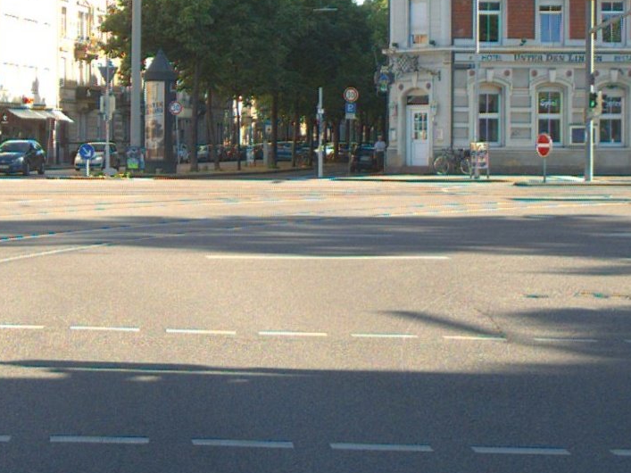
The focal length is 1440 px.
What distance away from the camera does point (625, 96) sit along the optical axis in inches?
2355

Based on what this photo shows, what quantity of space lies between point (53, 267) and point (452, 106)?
147 ft

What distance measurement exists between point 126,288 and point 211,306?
4.70 ft

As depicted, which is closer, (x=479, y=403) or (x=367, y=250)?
(x=479, y=403)

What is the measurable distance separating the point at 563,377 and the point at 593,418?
1.20 meters

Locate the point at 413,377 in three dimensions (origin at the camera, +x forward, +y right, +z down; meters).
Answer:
(9.15, 0.60, 0.83)

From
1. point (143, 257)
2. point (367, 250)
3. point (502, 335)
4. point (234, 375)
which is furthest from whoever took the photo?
point (367, 250)

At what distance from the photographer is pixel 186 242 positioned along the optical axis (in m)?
18.7

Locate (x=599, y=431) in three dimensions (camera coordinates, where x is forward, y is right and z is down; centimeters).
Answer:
(779, 146, 96)

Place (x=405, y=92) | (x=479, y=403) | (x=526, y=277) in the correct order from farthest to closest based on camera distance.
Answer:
(x=405, y=92) → (x=526, y=277) → (x=479, y=403)

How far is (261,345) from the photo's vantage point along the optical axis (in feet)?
33.7

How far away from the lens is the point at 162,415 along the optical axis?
7608mm

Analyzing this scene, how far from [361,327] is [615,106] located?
5121 cm

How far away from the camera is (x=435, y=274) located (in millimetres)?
15362

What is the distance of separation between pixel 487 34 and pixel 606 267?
49.2 metres

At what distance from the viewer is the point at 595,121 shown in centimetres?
5942

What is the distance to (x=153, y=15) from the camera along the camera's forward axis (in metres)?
67.7

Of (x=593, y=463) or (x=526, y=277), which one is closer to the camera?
(x=593, y=463)

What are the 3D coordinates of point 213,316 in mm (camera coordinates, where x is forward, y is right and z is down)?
(11506, -807, 607)

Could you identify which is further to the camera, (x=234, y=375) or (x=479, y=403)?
(x=234, y=375)

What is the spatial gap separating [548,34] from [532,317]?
48684 mm

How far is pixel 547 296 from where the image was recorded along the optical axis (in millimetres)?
13617

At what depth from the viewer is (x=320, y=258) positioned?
16920mm
